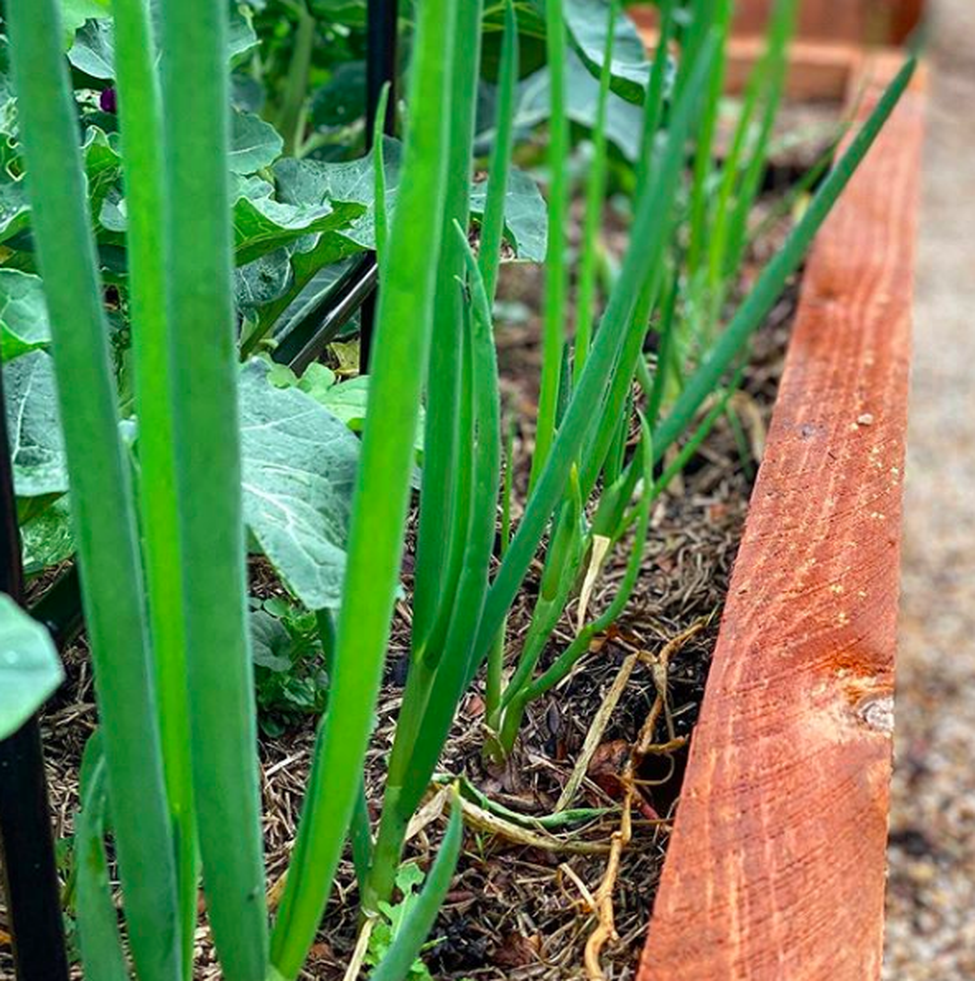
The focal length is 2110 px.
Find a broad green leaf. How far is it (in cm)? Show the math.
Pixel: (361, 191)
Endpoints: (275, 178), (545, 221)
Size in the image = √((545 − 275)² + (221 − 178)²) = 273 px
Actual size ≈ 11.0 cm
Distance from the camera = focal length × actual size / size in the image = 2110 × 11.0 / 273 = 85.0 cm
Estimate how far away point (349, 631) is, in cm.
60.5
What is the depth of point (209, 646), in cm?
60.4
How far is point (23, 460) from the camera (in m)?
0.68
